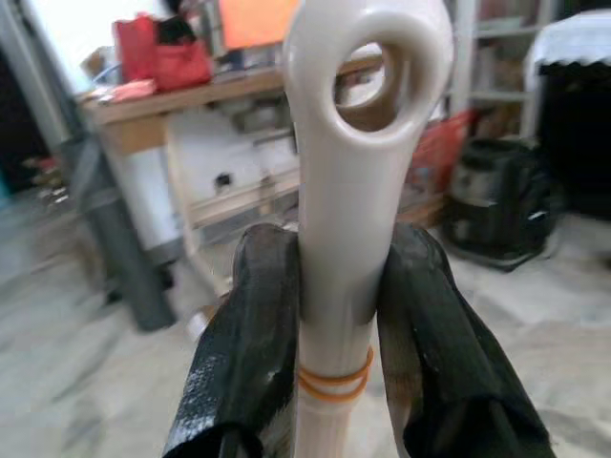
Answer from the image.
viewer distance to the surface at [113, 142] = 90.9cm.
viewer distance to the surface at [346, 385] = 10.6cm.
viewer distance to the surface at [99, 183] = 96.3cm.
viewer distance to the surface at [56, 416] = 93.7cm.
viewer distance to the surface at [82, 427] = 90.4cm.
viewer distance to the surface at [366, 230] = 7.6cm.
